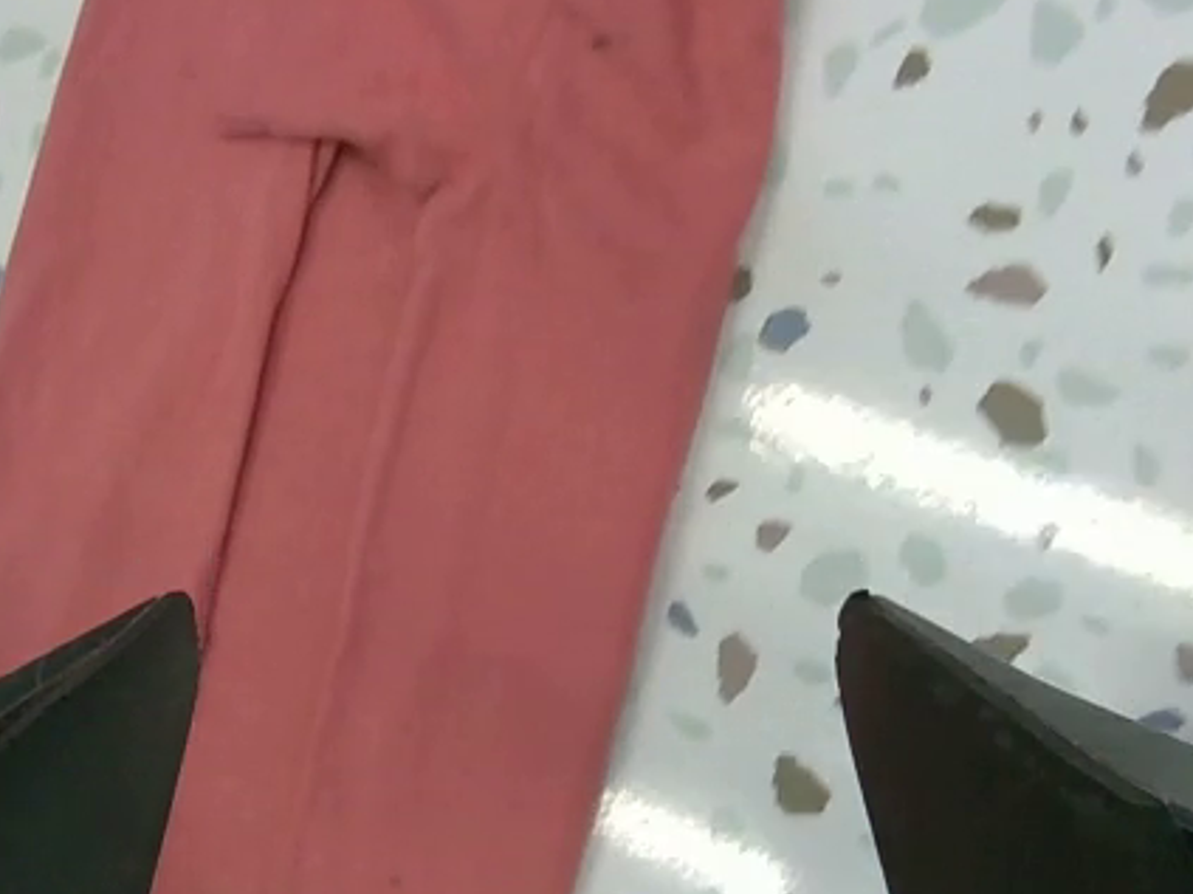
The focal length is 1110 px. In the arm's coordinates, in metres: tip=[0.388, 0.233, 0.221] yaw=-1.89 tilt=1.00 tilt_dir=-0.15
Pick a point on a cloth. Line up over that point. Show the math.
Cloth: pixel (410, 133)
Going straight down, the gripper lands at: (688, 613)
Gap right in the image ≈ -0.088 m
Gap up in the image ≈ 0.158 m
Image right, in the arm's axes = (cos(yaw), sin(yaw)) = (cos(-1.89), sin(-1.89)) = (-0.314, -0.949)
Image up, in the arm's axes = (-sin(yaw), cos(yaw)) = (0.949, -0.314)
Move = gap right × image right + gap up × image up = -0.088 × (-0.314, -0.949) + 0.158 × (0.949, -0.314) = (0.178, 0.034) m
Target = tip + move = (0.388, 0.233) + (0.178, 0.034) = (0.566, 0.267) m
Length of the move = √(0.178² + 0.034²) = 0.181 m
Lined up already (within 0.02 m)? 0.181 ≥ 0.02, so no
